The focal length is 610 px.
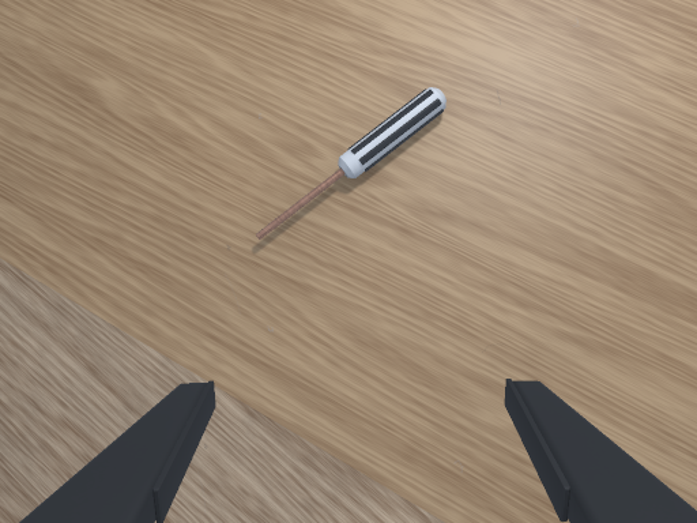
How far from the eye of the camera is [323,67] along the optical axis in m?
0.377

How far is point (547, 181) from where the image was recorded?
34.7 centimetres

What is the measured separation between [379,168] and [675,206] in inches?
6.56

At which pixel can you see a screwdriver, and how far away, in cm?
(376,146), 34.6 cm

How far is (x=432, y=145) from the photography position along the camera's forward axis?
35.9cm

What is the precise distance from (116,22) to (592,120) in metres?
0.307

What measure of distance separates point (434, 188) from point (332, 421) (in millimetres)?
144

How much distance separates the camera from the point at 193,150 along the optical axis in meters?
0.374

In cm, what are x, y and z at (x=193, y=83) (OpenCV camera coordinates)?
(-9.8, -11.2, 38.4)

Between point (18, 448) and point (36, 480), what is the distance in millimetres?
21

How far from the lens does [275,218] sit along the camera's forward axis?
0.350 meters

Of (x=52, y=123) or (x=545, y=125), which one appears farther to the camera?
(x=52, y=123)

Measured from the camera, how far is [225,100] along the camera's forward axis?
379 mm

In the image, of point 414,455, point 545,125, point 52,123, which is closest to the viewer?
point 414,455

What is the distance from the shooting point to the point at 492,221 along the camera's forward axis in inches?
13.61

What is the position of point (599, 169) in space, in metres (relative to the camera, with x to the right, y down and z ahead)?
(0.143, -0.052, 0.345)

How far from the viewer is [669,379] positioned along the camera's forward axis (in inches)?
12.53

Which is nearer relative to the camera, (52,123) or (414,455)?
(414,455)
